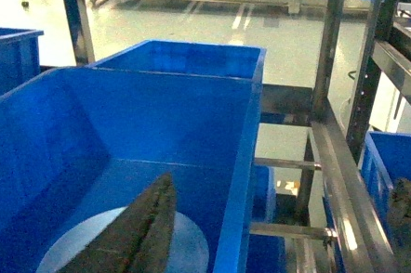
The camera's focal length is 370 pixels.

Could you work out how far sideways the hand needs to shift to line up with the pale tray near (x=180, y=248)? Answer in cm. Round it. Left: 9 centimeters.
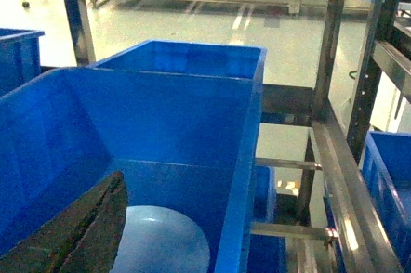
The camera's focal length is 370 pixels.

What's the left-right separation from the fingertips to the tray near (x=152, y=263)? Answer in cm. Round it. Left: 12 centimeters.
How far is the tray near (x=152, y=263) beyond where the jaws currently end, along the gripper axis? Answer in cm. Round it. 20 centimeters.
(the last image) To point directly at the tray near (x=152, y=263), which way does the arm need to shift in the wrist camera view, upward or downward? Down.
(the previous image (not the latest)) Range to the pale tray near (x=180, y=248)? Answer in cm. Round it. 45 centimeters.
